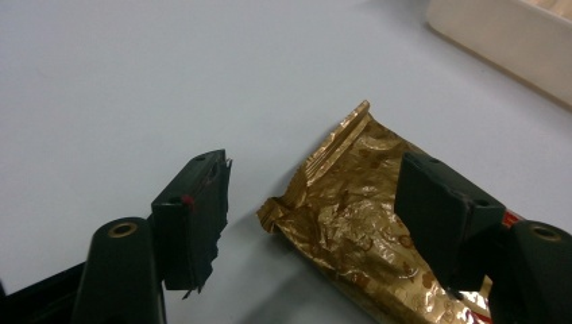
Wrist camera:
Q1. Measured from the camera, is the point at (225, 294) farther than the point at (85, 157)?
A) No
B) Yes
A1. A

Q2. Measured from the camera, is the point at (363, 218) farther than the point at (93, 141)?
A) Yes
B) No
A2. B

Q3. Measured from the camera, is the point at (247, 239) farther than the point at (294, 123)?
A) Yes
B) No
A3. B

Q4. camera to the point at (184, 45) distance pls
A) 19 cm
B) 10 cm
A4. A

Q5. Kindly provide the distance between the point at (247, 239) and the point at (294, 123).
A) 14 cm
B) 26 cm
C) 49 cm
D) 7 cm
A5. D

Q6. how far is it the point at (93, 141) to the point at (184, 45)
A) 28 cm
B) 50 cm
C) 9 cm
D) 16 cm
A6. C

